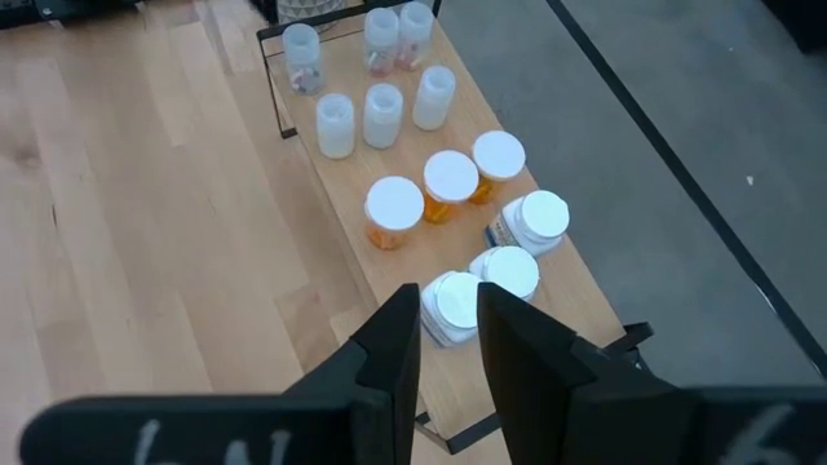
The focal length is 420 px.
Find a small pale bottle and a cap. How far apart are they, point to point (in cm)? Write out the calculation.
Small pale bottle: at (437, 83), depth ≈ 38.5 cm
Cap: at (394, 204), depth ≈ 32.6 cm
Difference across the image ≈ 12.1 cm
Depth difference = 38.5 − 32.6 = 5.9 cm
Straight-line distance = √(difference across the image² + depth difference²) = √(12.1² + 5.9²) = 13.5 cm
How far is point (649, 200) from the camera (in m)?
1.551
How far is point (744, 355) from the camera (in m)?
1.398
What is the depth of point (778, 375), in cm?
139.3
